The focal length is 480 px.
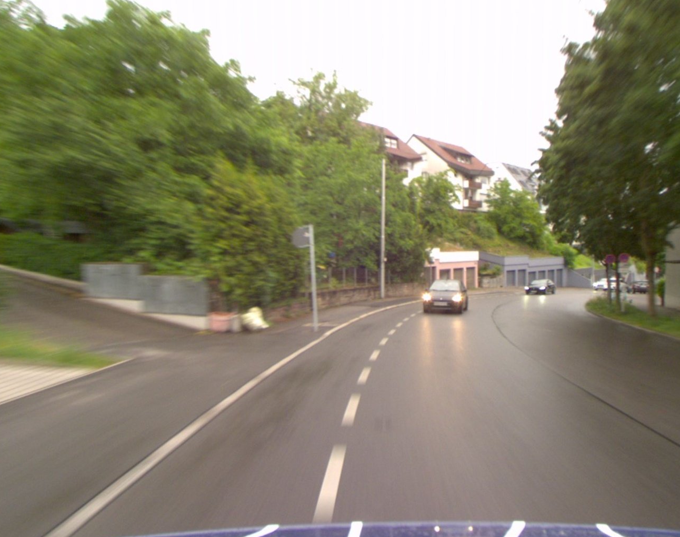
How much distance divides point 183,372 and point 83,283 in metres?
9.99

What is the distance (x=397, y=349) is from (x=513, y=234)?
59756 millimetres

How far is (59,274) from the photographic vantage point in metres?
16.6

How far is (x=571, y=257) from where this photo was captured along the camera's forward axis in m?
69.6

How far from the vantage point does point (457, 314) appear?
20.2 m

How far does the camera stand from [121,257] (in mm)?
15277

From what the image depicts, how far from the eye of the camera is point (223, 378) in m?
7.68

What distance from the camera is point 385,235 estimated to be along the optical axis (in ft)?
95.0

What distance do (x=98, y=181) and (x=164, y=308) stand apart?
227 inches

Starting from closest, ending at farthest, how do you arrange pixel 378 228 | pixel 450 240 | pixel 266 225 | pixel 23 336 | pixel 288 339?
pixel 23 336
pixel 288 339
pixel 266 225
pixel 378 228
pixel 450 240

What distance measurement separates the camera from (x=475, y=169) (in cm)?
6750

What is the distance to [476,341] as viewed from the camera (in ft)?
39.7

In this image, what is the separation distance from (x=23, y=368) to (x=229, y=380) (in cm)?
324

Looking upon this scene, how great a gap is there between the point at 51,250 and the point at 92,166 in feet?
15.3

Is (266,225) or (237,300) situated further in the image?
(266,225)

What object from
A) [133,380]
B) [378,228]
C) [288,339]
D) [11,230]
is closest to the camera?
[133,380]

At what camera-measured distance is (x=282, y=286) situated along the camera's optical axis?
16.1 m

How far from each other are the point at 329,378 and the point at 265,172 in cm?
1439

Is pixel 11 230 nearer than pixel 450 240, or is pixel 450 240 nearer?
pixel 11 230

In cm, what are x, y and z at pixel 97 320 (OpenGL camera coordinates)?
(-641, -141, -1298)

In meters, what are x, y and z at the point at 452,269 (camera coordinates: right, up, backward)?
(11.75, -0.10, -48.97)

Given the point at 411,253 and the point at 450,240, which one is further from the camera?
the point at 450,240

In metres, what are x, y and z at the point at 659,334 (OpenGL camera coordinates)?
(9.46, -1.95, -13.75)
